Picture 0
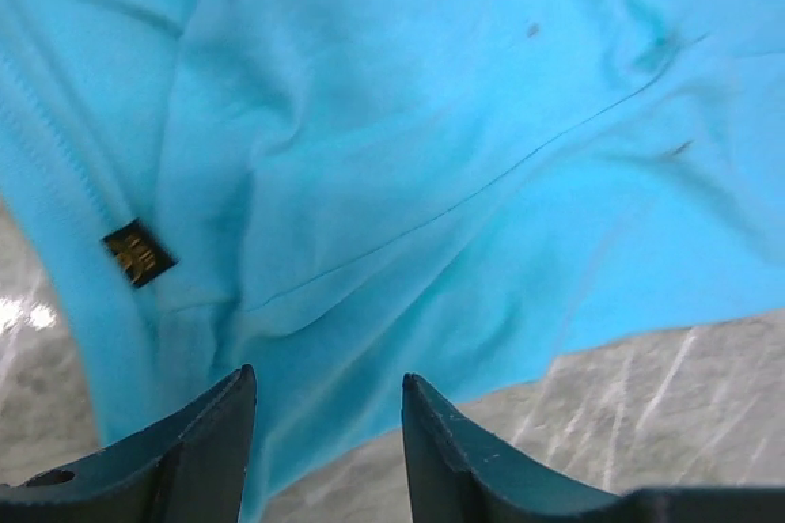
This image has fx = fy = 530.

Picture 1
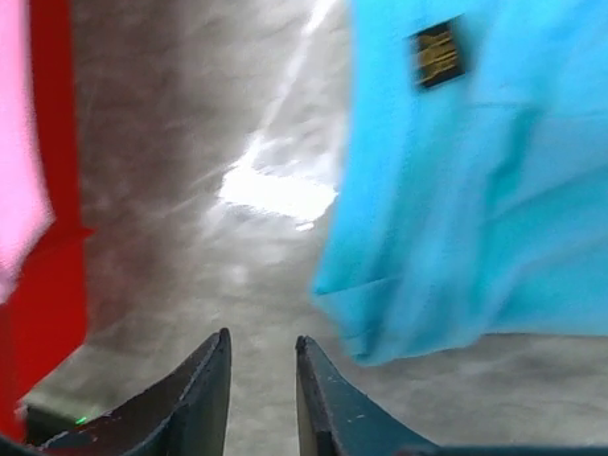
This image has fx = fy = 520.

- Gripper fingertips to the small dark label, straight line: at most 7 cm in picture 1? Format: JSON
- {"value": false}
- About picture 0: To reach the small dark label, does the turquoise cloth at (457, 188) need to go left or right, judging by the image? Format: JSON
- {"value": "left"}
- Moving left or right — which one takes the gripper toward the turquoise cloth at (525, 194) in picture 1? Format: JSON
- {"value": "right"}
